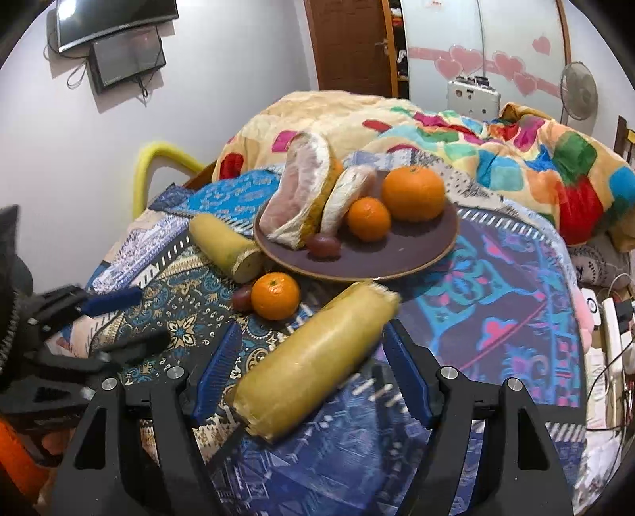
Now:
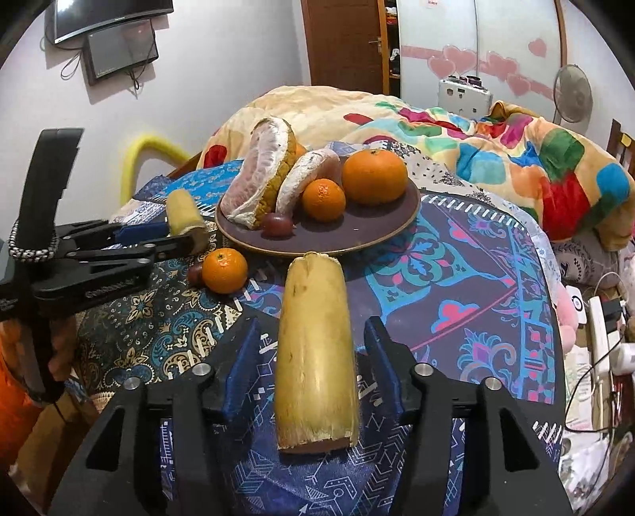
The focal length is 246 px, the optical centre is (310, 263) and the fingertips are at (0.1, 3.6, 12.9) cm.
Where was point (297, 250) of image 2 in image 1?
[351, 276]
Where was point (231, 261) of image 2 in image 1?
[284, 287]
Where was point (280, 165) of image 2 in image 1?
[324, 183]
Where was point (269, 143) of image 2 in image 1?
[310, 160]
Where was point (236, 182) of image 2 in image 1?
[276, 200]
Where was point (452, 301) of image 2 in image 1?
[493, 318]
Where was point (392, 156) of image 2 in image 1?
[431, 174]
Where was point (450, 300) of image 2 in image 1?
[492, 317]
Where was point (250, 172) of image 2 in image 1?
[292, 191]
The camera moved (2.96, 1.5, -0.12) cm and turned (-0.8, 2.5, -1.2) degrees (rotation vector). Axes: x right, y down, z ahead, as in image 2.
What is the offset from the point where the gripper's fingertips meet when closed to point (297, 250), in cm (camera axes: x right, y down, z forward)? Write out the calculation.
Match in image 1: (351, 276)
Lens distortion: small
Corrected for the turn = (351, 276) rotated by (0.8, -2.5, 1.2) degrees = (340, 273)
Parallax in x = 340 - 297 = 43 px
Pixels from centre = 340 - 310 = 30 px
Depth = (focal length · move right - pixels from centre · move ahead) / parallax = (246 · 2.96 - 30 · (-0.12)) / 43 = (728.16 - (-3.6)) / 43 = 731.76 / 43 = 17.0 cm
Right of the camera = (x - centre x) · depth / focal length = (297 - 310) · 17.0 / 246 = -0.9 cm
Down from the camera = (y - centre y) · depth / focal length = (250 - 263) · 17.0 / 246 = -0.9 cm
Offset = (right, down, depth) - fingertips = (-0.9, -0.9, 17.0) - (0.1, 3.6, 12.9) = (-1.0, -4.5, 4.1) cm
Between the fingers? no
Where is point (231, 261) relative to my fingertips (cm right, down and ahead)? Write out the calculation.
Match in image 1: (284, 287)
Lens distortion: small
Corrected for the turn = (284, 287) rotated by (0.8, -2.5, 1.2) degrees = (273, 283)
Parallax in x = 273 - 231 = 42 px
Pixels from centre = 273 - 310 = -37 px
Depth = (focal length · move right - pixels from centre · move ahead) / parallax = (246 · 2.96 - (-37) · (-0.12)) / 42 = (728.16 - 4.44) / 42 = 723.72 / 42 = 17.2 cm
Right of the camera ≈ -5.7 cm
Down from the camera ≈ -0.2 cm
Offset = (right, down, depth) - fingertips = (-5.7, -0.2, 17.2) - (0.1, 3.6, 12.9) = (-5.8, -3.8, 4.3) cm
Between the fingers? no
